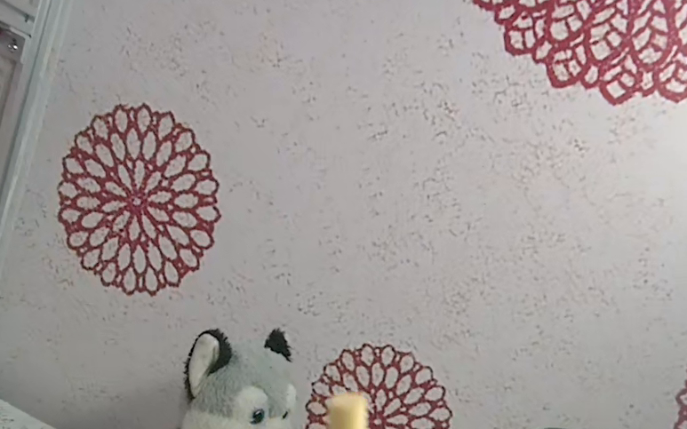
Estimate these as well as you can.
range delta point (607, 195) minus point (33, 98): -11.3 centimetres
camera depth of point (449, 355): 64.8 centimetres
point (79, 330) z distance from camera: 73.5 centimetres
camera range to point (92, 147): 73.9 centimetres
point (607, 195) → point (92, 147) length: 58.3 centimetres
